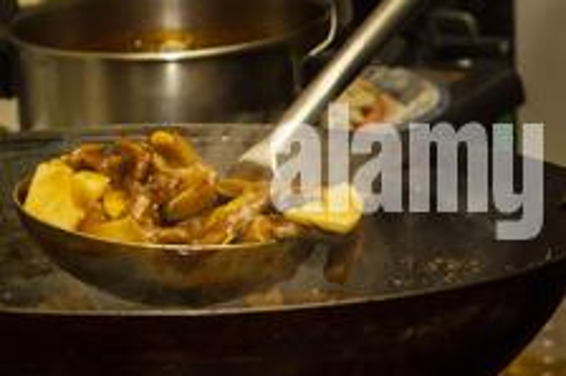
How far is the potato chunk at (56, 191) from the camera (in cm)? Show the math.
Edge pixels: (65, 164), (43, 222)
Actual span ≈ 3.0 cm
Apparent span = √((65 - 43)² + (222 - 164)²) = 62 px
Focal length ≈ 1740 px
Distance = focal length × actual span / apparent span = 1740 × 3.0 / 62 = 84.2 cm
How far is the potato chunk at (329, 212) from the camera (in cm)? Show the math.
Edge pixels: (293, 222), (355, 188)
Actual span ≈ 3.4 cm
Apparent span = √((355 - 293)² + (222 - 188)²) = 71 px
Distance = focal length × actual span / apparent span = 1740 × 3.4 / 71 = 83.3 cm
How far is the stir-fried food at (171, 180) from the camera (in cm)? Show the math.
Edge pixels: (26, 186), (360, 199)
Actual span ≈ 16.2 cm
Apparent span = √((360 - 26)² + (199 - 186)²) = 334 px
Distance = focal length × actual span / apparent span = 1740 × 16.2 / 334 = 84.4 cm
